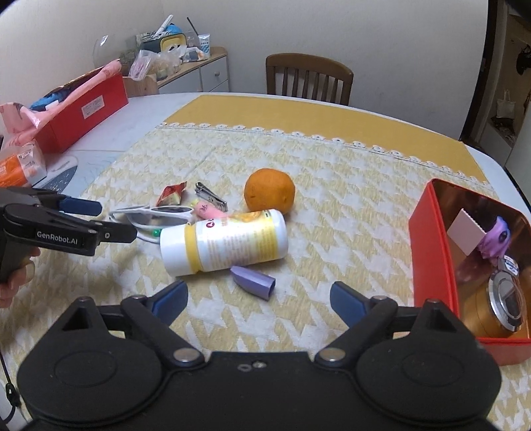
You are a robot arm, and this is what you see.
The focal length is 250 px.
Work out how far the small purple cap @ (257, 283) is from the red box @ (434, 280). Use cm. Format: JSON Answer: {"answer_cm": 15.0}
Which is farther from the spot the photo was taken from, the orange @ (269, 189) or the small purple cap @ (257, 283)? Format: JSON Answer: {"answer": "orange"}
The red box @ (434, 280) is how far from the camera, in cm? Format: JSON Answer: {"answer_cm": 16.5}
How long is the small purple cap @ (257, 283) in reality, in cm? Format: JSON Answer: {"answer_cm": 3.8}
